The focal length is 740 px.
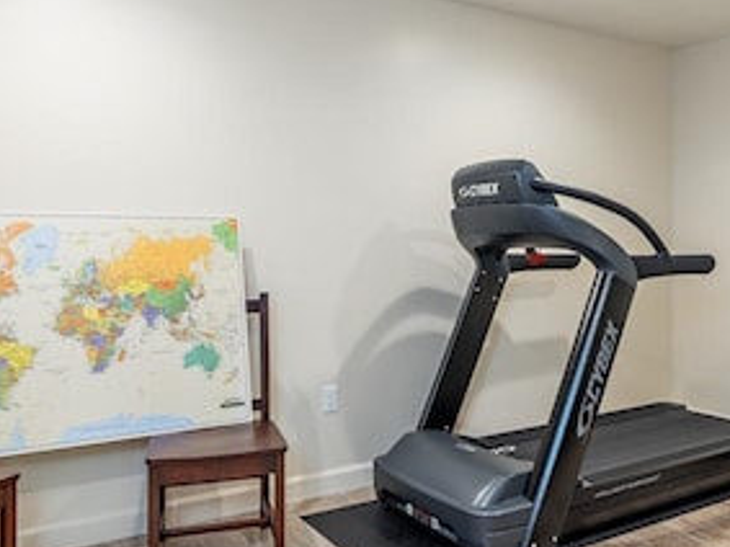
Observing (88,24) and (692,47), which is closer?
(88,24)

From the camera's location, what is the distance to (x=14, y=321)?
283cm

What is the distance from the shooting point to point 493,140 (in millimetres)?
4011

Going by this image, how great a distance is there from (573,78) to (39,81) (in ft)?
9.32

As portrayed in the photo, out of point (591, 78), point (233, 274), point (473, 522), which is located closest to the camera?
point (473, 522)

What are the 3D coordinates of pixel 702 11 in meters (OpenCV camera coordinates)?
(1.86, -1.44, 3.97)

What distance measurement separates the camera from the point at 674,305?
4.74 metres

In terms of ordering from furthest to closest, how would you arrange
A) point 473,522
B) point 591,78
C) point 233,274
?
1. point 591,78
2. point 233,274
3. point 473,522

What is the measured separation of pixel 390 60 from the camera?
3.71 meters

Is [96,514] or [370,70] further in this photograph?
[370,70]

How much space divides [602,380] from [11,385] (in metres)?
2.20

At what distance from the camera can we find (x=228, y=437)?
2882 millimetres

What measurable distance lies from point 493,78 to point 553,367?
166 centimetres

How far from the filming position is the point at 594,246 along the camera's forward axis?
280cm

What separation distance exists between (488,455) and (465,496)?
12.4 inches

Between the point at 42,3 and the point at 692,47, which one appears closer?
the point at 42,3

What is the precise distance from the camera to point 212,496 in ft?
10.7

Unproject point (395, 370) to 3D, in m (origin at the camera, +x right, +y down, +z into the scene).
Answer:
(0.17, 0.49, 3.72)

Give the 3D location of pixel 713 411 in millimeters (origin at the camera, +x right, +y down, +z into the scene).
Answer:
(2213, 875, 4491)

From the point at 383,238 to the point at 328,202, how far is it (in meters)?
0.34

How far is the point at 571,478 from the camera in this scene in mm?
2752

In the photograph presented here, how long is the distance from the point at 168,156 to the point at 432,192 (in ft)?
4.35

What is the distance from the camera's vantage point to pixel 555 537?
9.04ft
